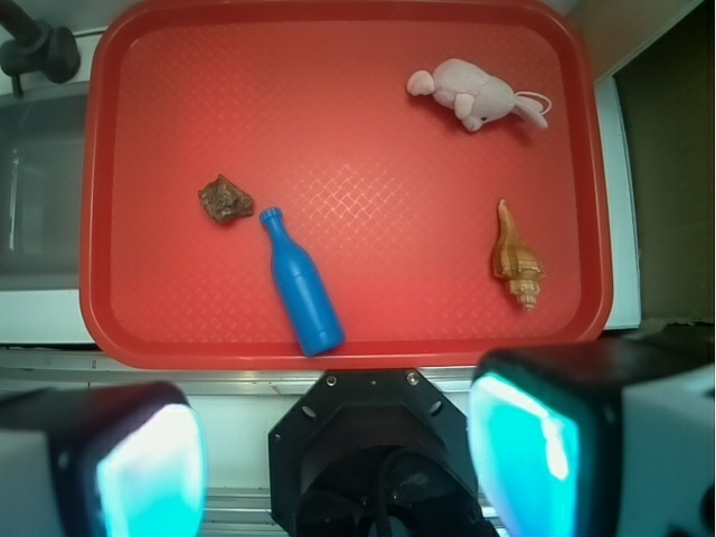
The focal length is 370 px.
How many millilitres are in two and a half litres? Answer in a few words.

2,500 millilitres

Give me the range from the camera to the brown rock located at [225, 198]. Roughly is fine.

289 millimeters

The tray located at [369, 112] is how far from the brown rock located at [225, 198]? Roughly is fine.

139 millimeters

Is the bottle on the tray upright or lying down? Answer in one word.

Lying

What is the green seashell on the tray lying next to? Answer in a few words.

The seashell is tan, not green.

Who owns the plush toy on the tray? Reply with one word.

Unknown

